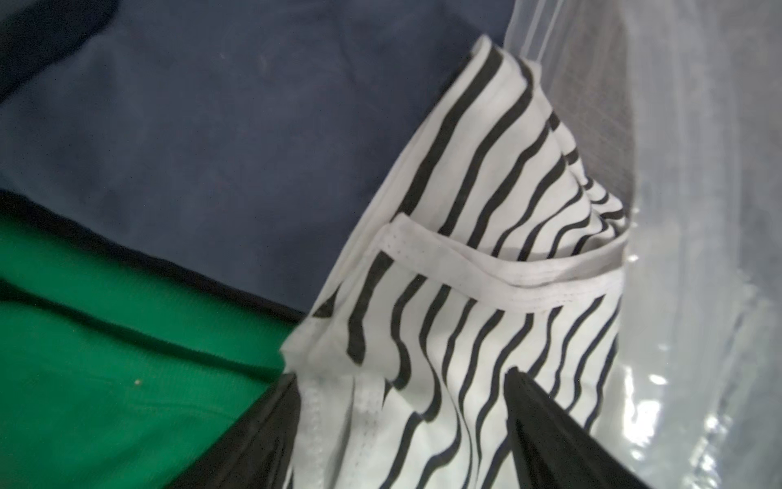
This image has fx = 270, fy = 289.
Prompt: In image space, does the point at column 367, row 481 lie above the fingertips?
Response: No.

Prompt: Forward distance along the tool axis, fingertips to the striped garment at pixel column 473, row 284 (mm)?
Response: About 47 millimetres, forward only.

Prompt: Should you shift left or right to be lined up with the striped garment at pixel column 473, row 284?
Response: Easy: right.

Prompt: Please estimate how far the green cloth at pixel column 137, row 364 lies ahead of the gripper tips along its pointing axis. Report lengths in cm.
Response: 0.9 centimetres ahead.

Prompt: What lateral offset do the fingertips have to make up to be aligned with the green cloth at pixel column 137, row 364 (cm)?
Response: 9.6 centimetres to the left, roughly.

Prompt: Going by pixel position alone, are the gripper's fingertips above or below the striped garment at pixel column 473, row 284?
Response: The gripper's fingertips appear below the striped garment at pixel column 473, row 284 in the picture.

